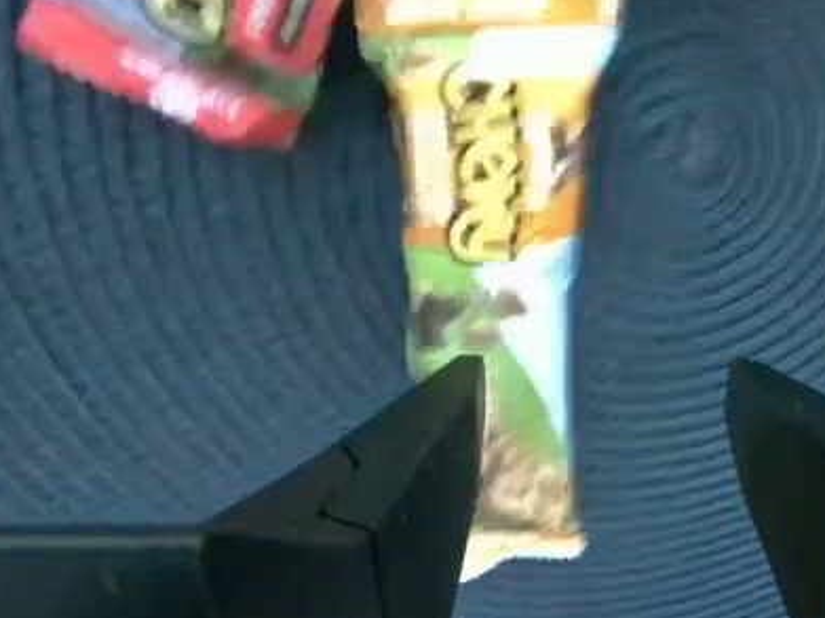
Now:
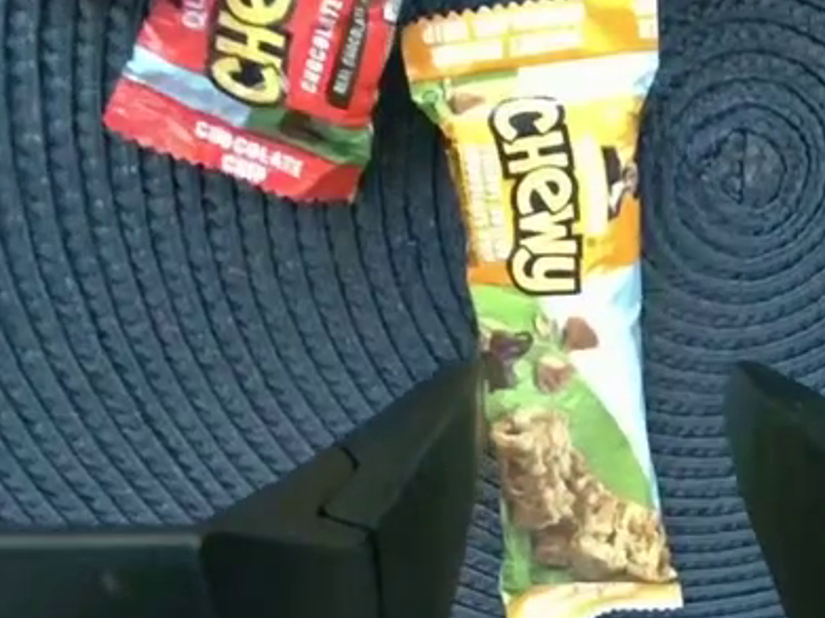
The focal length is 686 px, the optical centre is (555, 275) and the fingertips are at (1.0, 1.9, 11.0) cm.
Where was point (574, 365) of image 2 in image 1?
[501, 332]
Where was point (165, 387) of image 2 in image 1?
[69, 321]
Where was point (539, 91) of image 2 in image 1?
[492, 59]
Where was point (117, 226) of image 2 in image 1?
[24, 150]
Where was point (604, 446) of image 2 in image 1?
[524, 409]
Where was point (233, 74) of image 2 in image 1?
[167, 4]
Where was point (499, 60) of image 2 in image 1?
[454, 21]
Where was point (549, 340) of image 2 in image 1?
[480, 307]
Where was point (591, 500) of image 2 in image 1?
[506, 459]
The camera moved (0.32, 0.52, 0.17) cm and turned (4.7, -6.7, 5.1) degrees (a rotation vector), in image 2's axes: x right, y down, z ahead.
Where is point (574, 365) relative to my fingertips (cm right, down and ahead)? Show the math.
Match in image 1: (501, 332)
Lens distortion: small
Corrected for the turn = (501, 332) rotated by (-4.7, 6.7, -5.1) degrees = (589, 390)
Disparity in y = 390 − 365 = 25 px
Pixels from centre = 390 − 275 = 115 px
Depth = (focal length × move down − pixels from centre × move ahead) / disparity = (686 × 0.52 − 115 × 0.17) / 25 = (356.72 − 19.55) / 25 = 337.17 / 25 = 13.5 cm
Right of the camera = (x − centre x) × depth / focal length = (574 − 555) × 13.5 / 686 = 0.4 cm
Down from the camera = (y − centre y) × depth / focal length = (365 − 275) × 13.5 / 686 = 1.8 cm
Offset = (right, down, depth) − fingertips = (0.4, 1.8, 13.5) − (1.0, 1.9, 11.0) = (-0.6, -0.1, 2.5) cm
If I closed now, would that point be between the fingertips? no
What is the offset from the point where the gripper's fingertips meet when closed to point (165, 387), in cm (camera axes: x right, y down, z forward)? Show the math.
Match in image 1: (69, 321)
Lens distortion: small
Corrected for the turn = (69, 321) rotated by (-4.7, 6.7, -5.1) degrees = (184, 410)
Disparity in y = 410 − 387 = 23 px
Pixels from centre = 410 − 275 = 135 px
Depth = (focal length × move down − pixels from centre × move ahead) / disparity = (686 × 0.52 − 135 × 0.17) / 23 = (356.72 − 22.95) / 23 = 333.77 / 23 = 14.5 cm
Right of the camera = (x − centre x) × depth / focal length = (165 − 555) × 14.5 / 686 = -8.2 cm
Down from the camera = (y − centre y) × depth / focal length = (387 − 275) × 14.5 / 686 = 2.4 cm
Offset = (right, down, depth) − fingertips = (-8.2, 2.4, 14.5) − (1.0, 1.9, 11.0) = (-9.2, 0.5, 3.5) cm
If I closed now, would that point be between the fingertips? no
